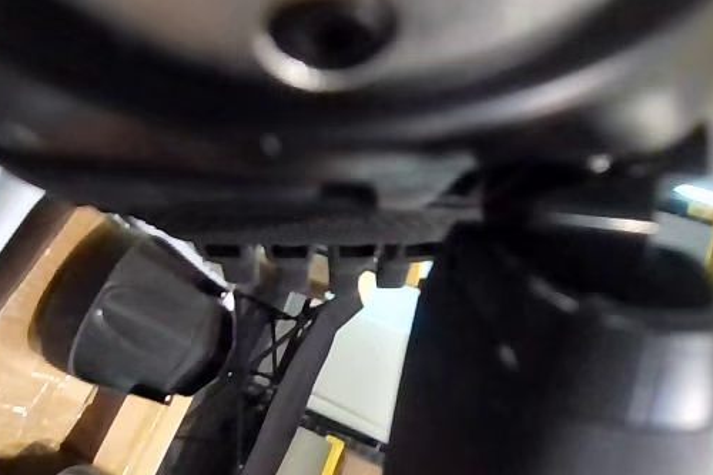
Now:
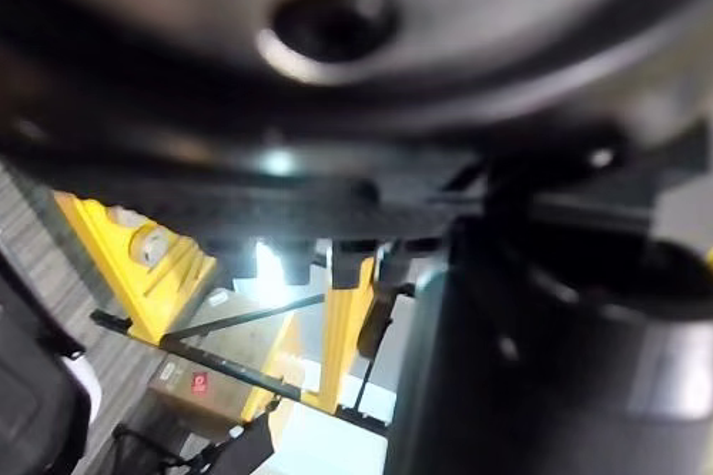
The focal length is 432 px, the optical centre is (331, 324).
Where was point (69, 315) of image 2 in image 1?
hidden
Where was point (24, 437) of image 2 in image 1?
[189, 352]
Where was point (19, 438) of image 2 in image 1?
[186, 353]
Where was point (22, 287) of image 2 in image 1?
[175, 261]
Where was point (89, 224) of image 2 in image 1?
hidden
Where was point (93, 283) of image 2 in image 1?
hidden
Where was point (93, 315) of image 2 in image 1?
hidden
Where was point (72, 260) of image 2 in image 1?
hidden
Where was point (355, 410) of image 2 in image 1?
hidden
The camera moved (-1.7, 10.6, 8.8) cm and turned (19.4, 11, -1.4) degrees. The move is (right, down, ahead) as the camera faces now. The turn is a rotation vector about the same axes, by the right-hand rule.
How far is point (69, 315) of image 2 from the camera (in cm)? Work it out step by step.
In image 1: hidden, so can't triangulate
Estimated depth ≈ 121.4 cm
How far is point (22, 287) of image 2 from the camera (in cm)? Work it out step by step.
In image 1: (175, 261)
Lens distortion: small
Without the rotation = (175, 261) rotated by (-19.4, -11, 1.4) degrees = (71, 405)
Parallax in y = 405 − 287 = 118 px
Pixels from centre = 405 − 324 = 81 px
Depth = (focal length × move down − pixels from centre × move ahead) ÷ parallax = (432 × 10.6 − 81 × 8.8) ÷ 118 = (4579.2 − 712.8) ÷ 118 = 3866.4 ÷ 118 = 32.8 cm
